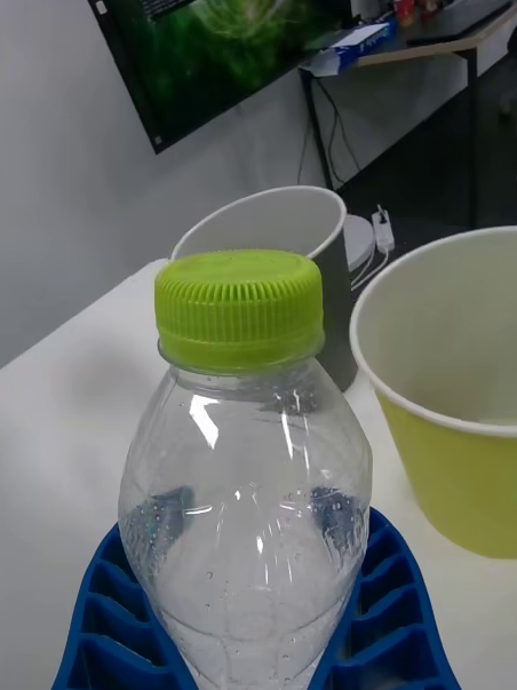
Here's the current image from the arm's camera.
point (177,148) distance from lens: 1.99m.
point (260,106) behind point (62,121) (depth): 0.56m.
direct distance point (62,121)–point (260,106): 0.97m.
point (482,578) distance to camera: 0.40m.
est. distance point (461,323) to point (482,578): 0.23m.
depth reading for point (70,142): 1.68m.
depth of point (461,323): 0.43m.
